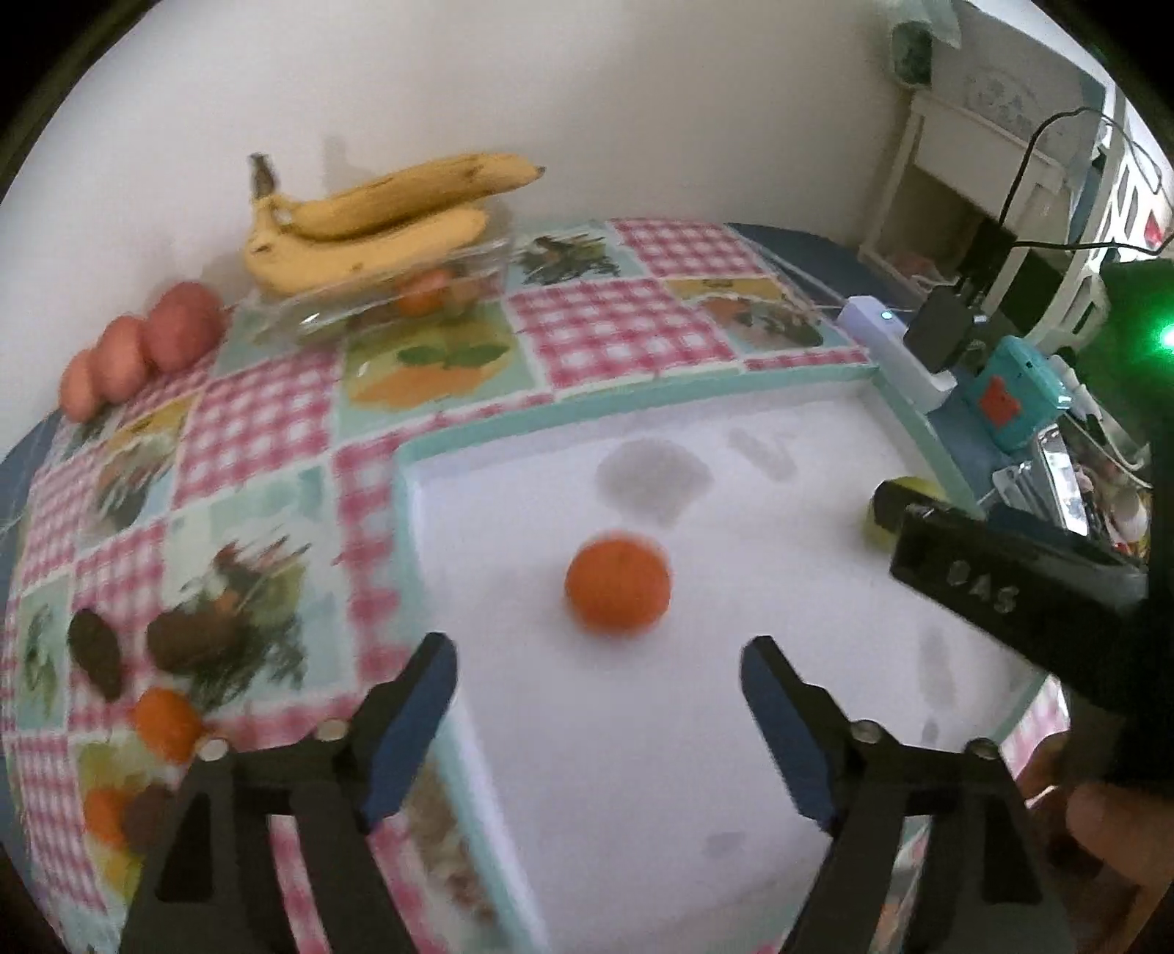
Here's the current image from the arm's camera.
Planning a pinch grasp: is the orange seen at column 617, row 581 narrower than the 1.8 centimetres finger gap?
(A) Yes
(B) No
(B) No
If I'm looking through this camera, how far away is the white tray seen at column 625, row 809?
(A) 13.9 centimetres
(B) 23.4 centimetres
(A) 13.9 centimetres
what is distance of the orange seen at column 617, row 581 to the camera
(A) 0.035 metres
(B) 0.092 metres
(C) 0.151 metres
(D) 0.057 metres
(C) 0.151 metres
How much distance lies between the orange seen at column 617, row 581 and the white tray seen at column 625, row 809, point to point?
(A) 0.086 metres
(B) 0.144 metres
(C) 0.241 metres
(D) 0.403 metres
(A) 0.086 metres
